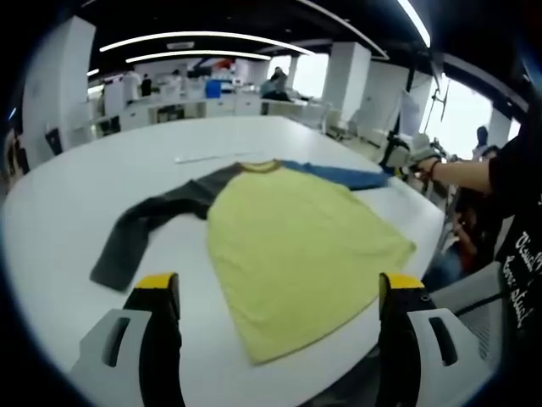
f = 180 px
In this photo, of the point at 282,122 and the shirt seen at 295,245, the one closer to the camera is the shirt seen at 295,245.
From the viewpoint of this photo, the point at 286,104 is 271.8 cm away.
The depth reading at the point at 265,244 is 27.5 cm.
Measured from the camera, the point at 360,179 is 52.6 cm away.
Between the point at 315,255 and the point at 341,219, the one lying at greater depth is the point at 341,219.
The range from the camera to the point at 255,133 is 74.9 cm.
